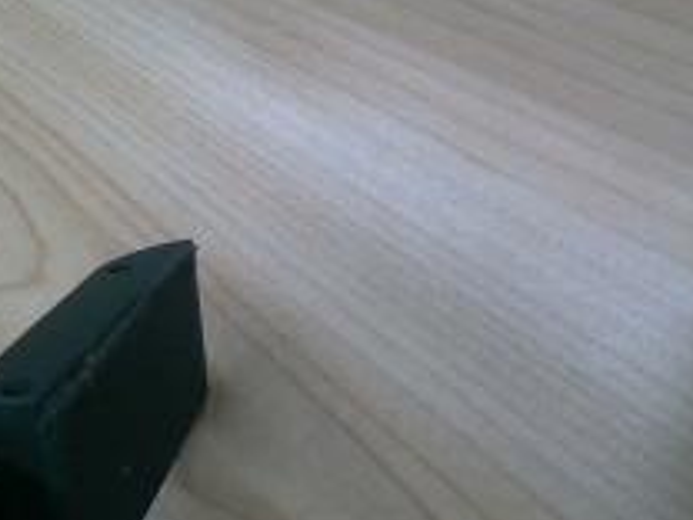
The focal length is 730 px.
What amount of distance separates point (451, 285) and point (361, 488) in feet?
0.12

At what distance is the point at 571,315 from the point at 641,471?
26 mm

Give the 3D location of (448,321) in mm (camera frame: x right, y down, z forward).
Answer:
(17, 10, 116)

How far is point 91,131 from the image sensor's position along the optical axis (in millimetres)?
143

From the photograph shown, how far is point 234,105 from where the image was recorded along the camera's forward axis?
0.14 meters

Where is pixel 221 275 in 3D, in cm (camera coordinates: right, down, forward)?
(-2.0, 0.2, 12.4)

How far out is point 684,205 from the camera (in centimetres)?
12.3

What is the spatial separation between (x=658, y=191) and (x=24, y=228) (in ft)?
0.35

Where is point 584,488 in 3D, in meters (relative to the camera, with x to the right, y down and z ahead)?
(0.034, 0.033, 0.102)

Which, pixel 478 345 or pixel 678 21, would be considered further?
pixel 678 21

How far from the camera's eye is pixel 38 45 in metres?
0.16

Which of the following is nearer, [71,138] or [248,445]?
[248,445]

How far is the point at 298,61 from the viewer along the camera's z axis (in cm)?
14.7

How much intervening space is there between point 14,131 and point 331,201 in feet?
0.21

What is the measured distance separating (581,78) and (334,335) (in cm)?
7.1

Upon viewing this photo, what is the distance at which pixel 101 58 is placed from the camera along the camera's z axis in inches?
6.00

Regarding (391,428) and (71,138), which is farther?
(71,138)

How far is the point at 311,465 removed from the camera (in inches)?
4.24

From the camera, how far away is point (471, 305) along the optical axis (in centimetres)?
11.7

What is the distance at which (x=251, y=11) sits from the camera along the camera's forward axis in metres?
0.15

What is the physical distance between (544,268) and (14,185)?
3.77 inches
